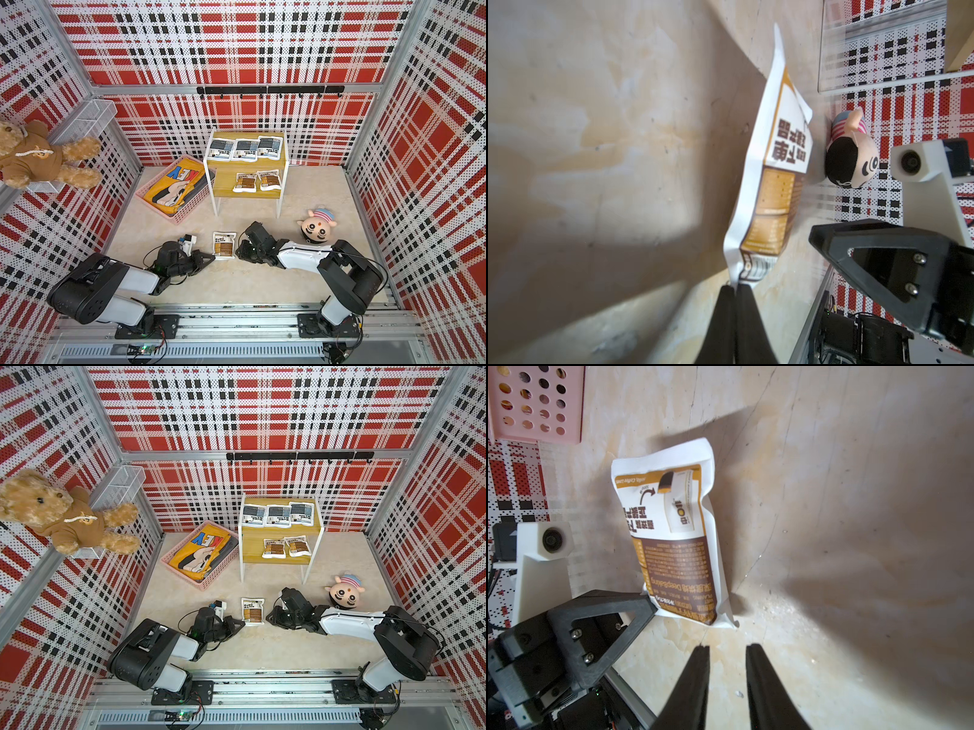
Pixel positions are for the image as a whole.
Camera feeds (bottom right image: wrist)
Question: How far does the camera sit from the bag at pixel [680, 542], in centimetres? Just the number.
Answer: 11.7

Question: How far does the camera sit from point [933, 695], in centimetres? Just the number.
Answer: 8.6

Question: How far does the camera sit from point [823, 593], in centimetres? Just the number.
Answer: 10.7

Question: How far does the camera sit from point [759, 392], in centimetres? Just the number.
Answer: 11.0

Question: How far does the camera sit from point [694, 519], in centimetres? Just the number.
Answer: 11.0

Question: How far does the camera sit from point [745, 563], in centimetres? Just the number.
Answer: 13.4

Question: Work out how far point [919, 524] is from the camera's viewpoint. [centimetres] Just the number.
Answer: 8.0

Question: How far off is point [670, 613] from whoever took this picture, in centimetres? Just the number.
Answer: 16.4

